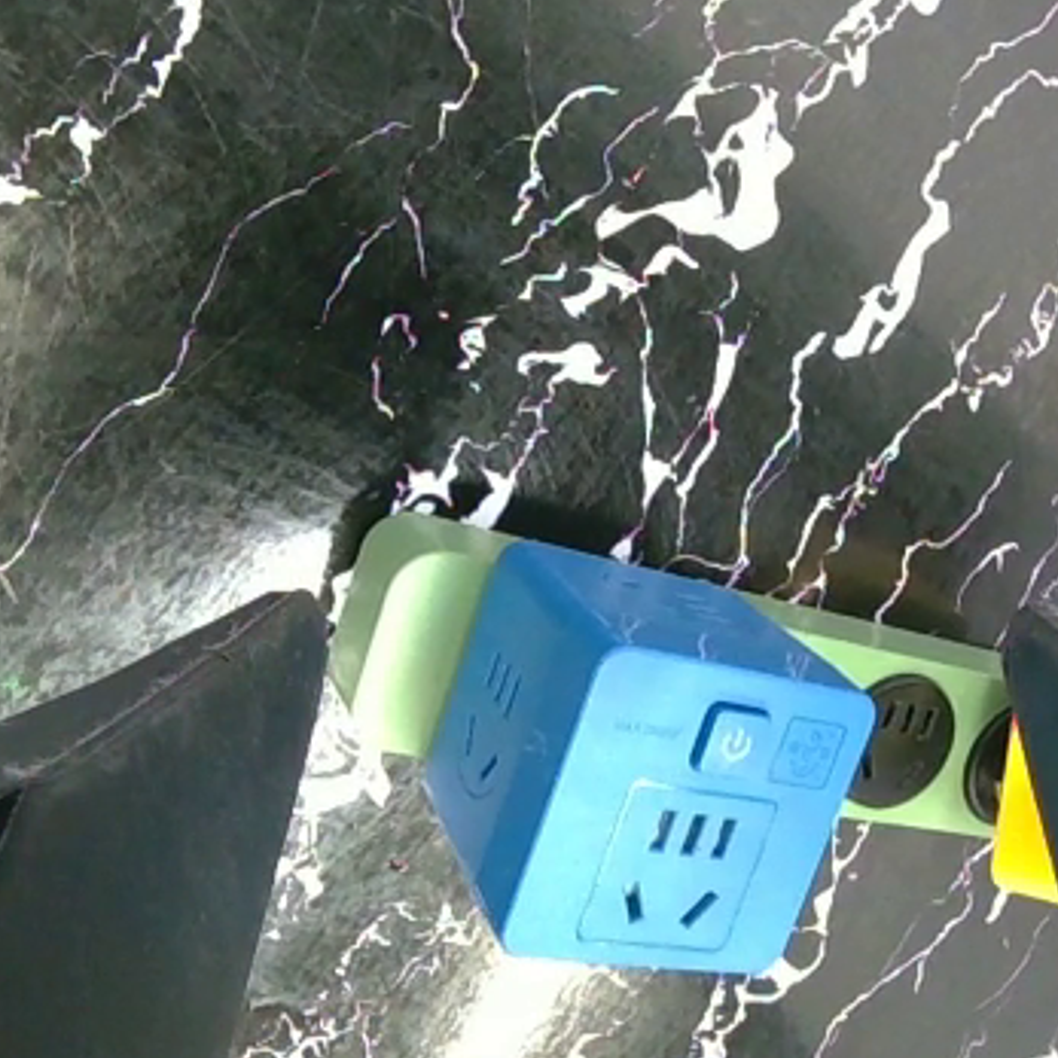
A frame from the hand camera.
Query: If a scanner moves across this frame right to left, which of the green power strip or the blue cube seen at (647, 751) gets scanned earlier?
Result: the blue cube
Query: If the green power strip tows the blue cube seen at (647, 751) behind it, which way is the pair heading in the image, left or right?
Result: left
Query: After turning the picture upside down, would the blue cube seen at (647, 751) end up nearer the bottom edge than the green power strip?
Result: no
